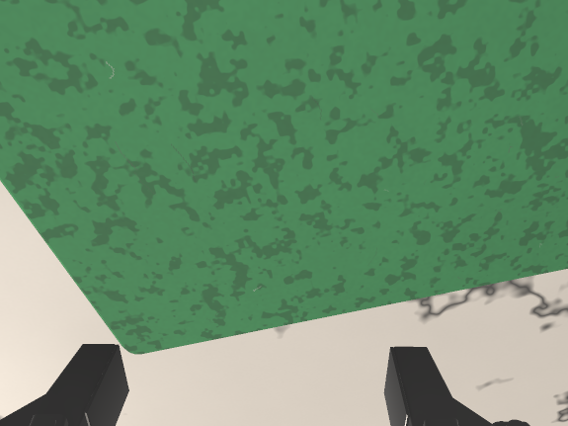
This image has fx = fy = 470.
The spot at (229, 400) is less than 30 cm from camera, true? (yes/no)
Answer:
yes
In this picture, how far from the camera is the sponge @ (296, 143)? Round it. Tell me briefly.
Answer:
6 cm from the camera.
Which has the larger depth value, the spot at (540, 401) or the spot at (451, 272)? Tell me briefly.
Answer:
That's the spot at (540, 401).
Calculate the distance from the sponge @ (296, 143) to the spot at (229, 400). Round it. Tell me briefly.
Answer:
It's about 12 cm.
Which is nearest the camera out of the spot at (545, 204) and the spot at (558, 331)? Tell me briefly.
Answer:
I'd say the spot at (545, 204).
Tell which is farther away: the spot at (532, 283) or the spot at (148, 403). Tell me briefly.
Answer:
I think the spot at (148, 403).
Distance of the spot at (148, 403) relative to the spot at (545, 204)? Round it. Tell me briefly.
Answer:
Roughly 14 cm.
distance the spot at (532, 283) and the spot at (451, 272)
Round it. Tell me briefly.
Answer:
Looks like 7 cm.
